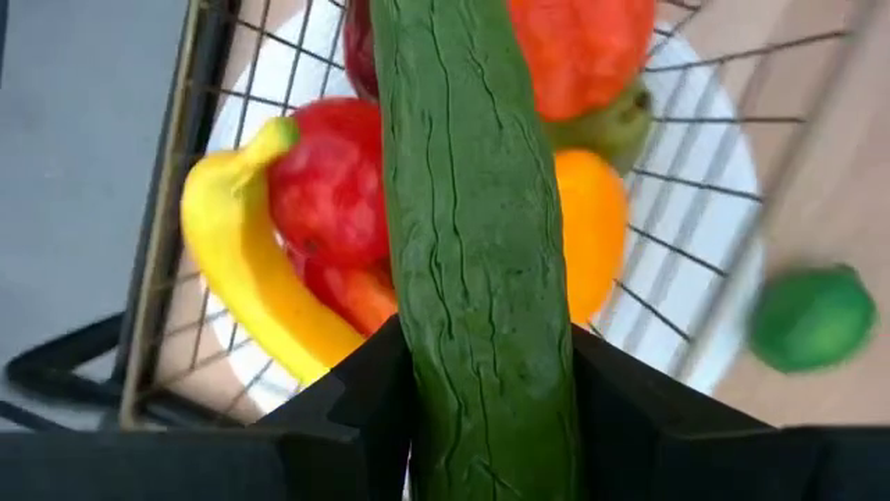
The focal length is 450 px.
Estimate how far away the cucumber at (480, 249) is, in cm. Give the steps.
Real span ~ 3.2 cm
Edge pixels: (392, 257), (561, 242)
Span in the image = sqrt((561 - 392)**2 + (257 - 242)**2) = 170 px
Depth = focal length * real span / span in the image = 450 * 3.2 / 170 = 8.5 cm
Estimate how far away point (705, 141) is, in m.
0.26
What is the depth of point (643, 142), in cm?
19.1
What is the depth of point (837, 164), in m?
0.26
